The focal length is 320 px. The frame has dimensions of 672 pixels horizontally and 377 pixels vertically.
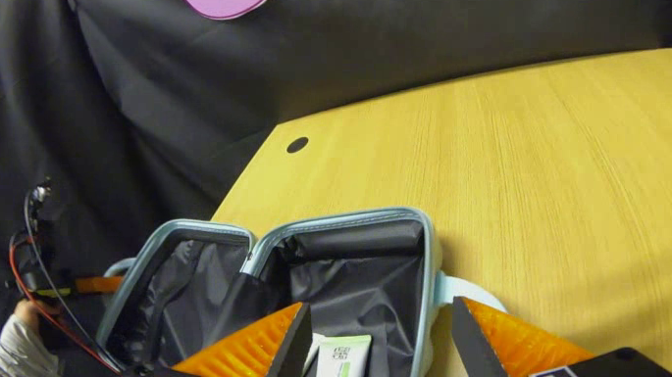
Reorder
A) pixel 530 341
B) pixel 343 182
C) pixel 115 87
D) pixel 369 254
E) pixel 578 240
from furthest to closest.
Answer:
1. pixel 115 87
2. pixel 343 182
3. pixel 369 254
4. pixel 578 240
5. pixel 530 341

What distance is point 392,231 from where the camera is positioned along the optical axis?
338 mm

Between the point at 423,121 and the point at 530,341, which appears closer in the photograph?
the point at 530,341

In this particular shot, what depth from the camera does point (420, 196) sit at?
431mm

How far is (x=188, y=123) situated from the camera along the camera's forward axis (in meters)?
0.827

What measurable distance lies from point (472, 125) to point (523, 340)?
0.473 metres

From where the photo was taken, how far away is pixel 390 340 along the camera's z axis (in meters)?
0.293

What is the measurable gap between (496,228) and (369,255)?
0.520 ft

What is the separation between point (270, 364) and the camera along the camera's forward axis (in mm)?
96

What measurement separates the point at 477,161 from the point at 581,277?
0.822 feet

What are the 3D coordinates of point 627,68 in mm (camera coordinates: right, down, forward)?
(601, -283, 393)

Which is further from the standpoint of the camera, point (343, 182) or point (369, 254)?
point (343, 182)

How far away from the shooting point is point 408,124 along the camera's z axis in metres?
0.577

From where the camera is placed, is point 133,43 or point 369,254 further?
point 133,43

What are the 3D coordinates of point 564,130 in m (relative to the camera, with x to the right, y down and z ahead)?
(0.349, -0.098, 0.382)

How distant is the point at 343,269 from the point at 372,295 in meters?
0.060

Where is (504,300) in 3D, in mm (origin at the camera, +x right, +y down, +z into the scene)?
(167, 132, 267)

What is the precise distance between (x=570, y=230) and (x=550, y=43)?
48.5 cm

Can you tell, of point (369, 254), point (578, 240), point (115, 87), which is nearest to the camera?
point (578, 240)

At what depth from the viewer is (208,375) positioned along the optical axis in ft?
0.278

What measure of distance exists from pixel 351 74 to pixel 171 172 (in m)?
0.668

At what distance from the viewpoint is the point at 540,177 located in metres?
0.351

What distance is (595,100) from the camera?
387mm
